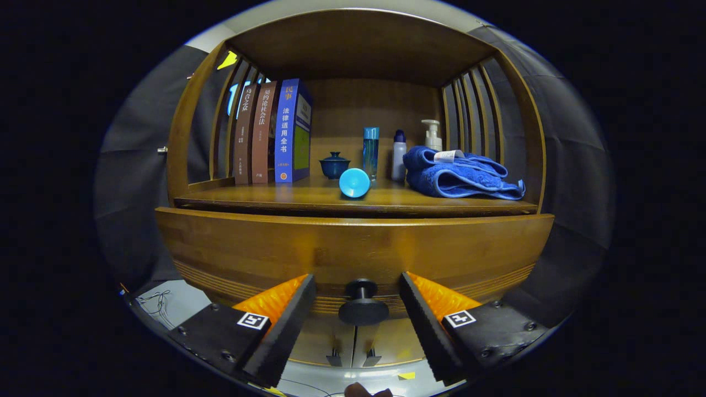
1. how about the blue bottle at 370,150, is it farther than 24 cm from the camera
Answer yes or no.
Yes
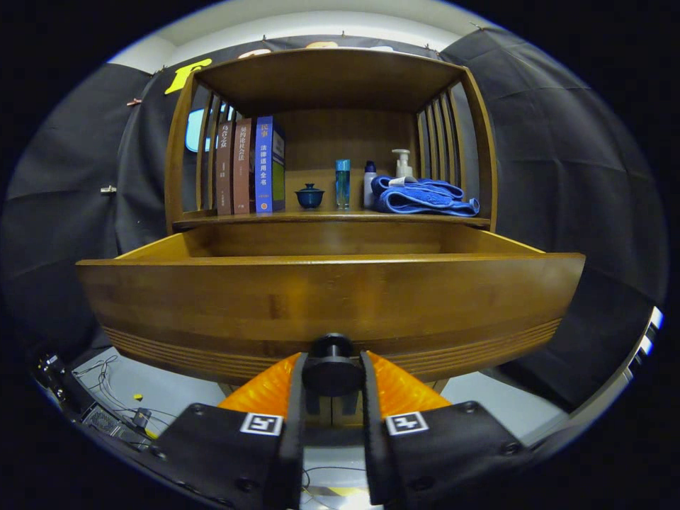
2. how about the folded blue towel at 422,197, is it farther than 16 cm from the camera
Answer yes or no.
Yes
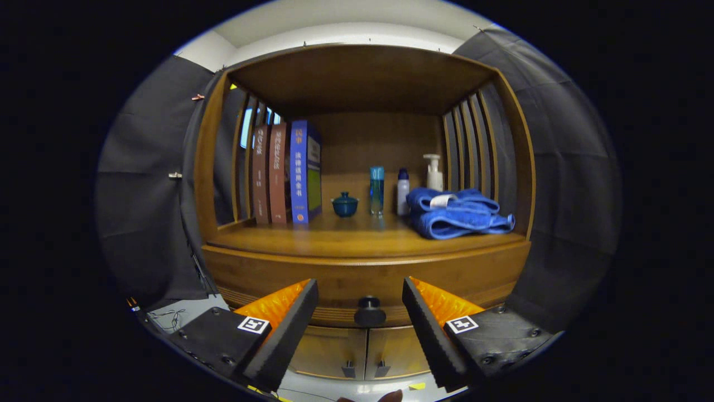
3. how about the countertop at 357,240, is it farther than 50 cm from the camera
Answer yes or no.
No
